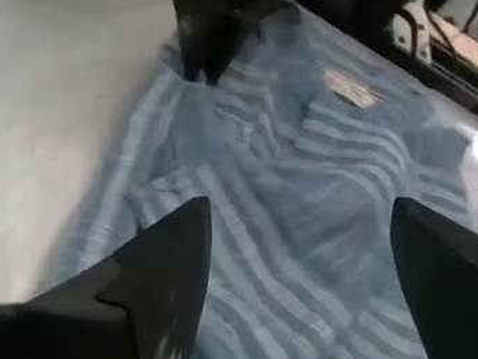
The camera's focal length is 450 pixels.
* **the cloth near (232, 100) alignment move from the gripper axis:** 2.9cm to the left and 2.4cm down
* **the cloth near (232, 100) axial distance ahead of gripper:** 20.0cm
